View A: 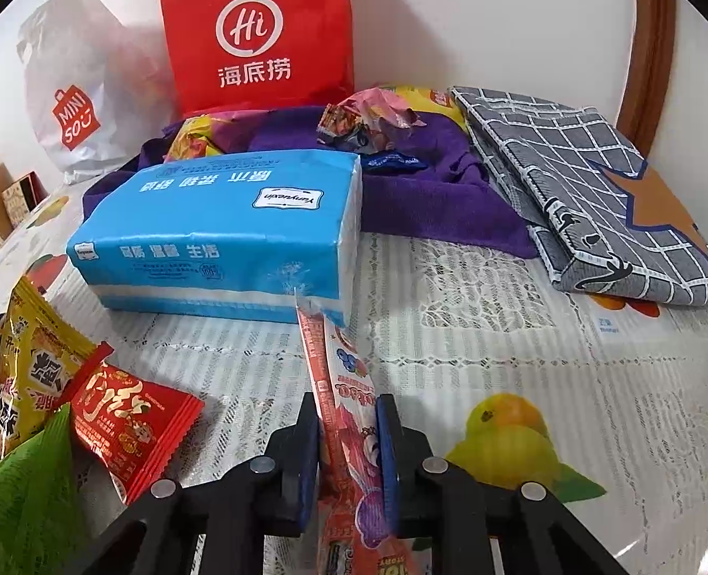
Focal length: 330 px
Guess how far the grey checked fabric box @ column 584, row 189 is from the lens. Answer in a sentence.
I'd estimate 23.3 centimetres.
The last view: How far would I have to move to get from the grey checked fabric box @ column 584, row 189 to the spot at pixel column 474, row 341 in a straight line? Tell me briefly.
About 21.1 centimetres.
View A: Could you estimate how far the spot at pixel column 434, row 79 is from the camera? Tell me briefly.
39.7 centimetres or so.
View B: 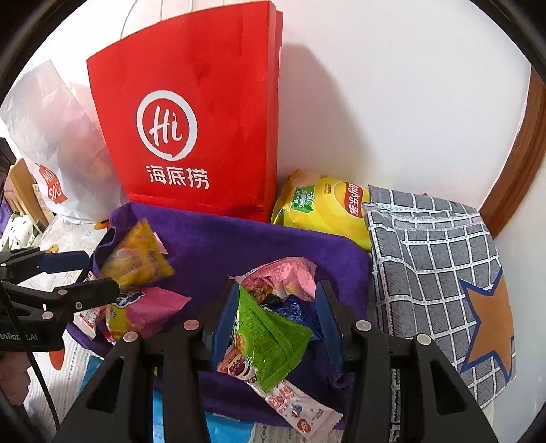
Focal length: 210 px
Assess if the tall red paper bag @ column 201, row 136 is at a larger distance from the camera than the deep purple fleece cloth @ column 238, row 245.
No
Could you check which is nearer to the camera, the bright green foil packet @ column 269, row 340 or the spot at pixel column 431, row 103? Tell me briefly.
Going with the bright green foil packet @ column 269, row 340.
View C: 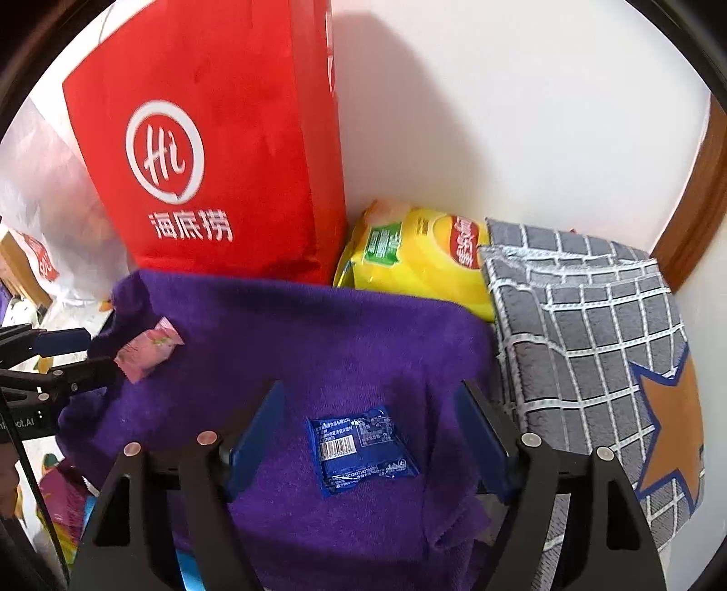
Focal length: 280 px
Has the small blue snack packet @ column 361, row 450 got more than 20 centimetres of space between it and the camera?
No
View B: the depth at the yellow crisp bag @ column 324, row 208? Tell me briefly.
About 26.6 centimetres from the camera.
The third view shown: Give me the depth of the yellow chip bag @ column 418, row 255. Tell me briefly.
Estimated at 22.4 centimetres.
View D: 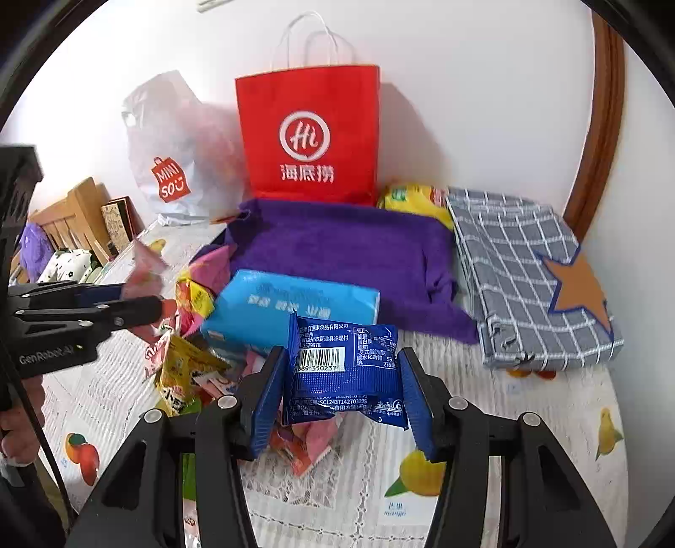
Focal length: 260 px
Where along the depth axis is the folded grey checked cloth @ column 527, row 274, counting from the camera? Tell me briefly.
Close to 31.2 centimetres.
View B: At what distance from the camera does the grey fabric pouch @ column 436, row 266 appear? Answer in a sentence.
The grey fabric pouch @ column 436, row 266 sits about 22.1 centimetres away.
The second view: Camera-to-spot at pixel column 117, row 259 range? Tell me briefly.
Somewhere near 18.5 centimetres.
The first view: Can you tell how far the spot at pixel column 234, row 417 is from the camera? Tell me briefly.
Roughly 12.0 centimetres from the viewpoint.
